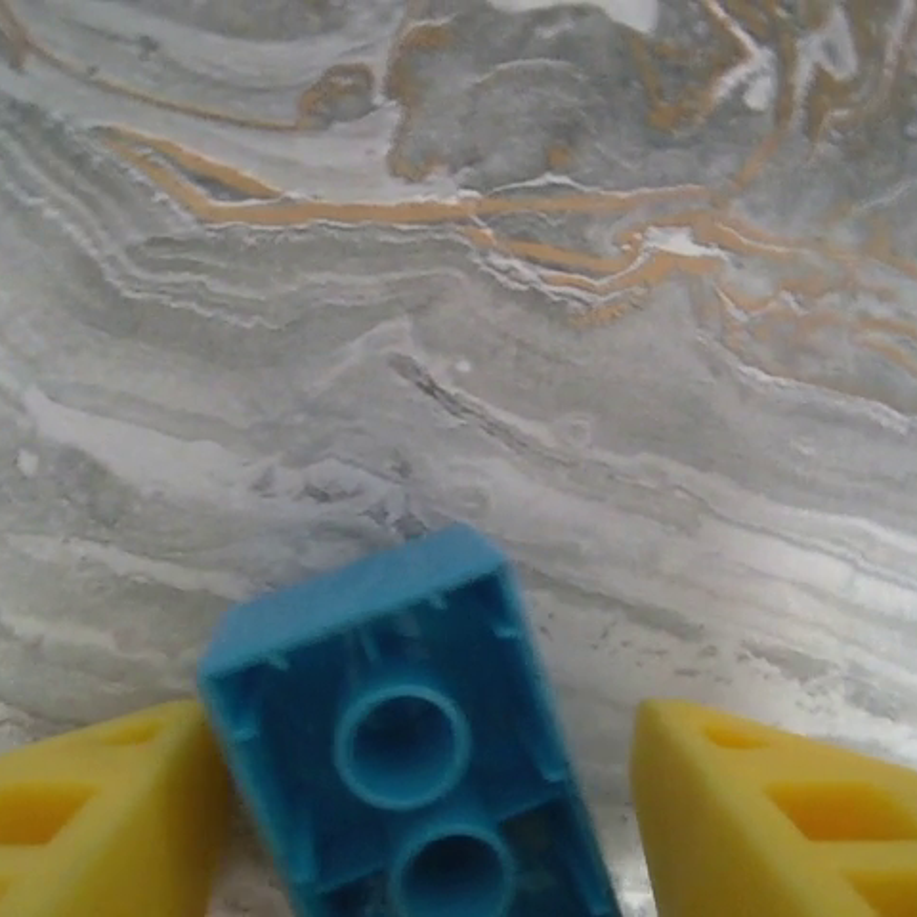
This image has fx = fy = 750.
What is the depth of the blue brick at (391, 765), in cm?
7.4
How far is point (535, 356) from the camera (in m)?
0.095
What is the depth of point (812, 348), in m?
0.100
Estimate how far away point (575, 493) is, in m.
0.097
